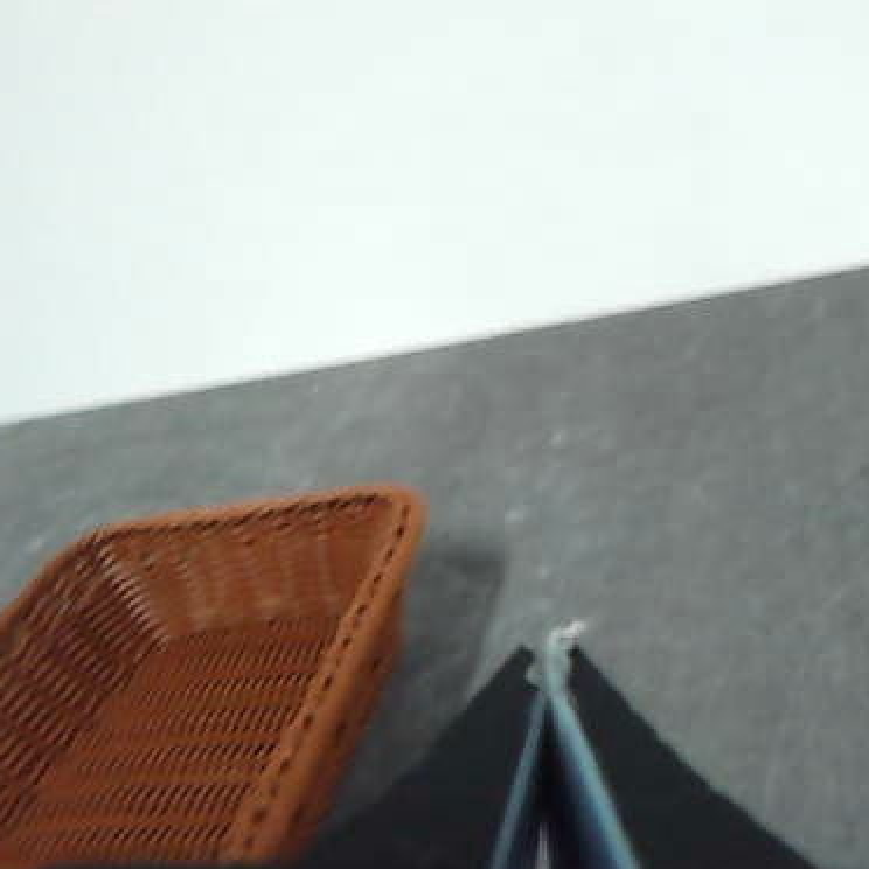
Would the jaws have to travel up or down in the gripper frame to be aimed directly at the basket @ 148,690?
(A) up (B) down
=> B
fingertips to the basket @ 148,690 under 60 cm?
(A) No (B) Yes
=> B
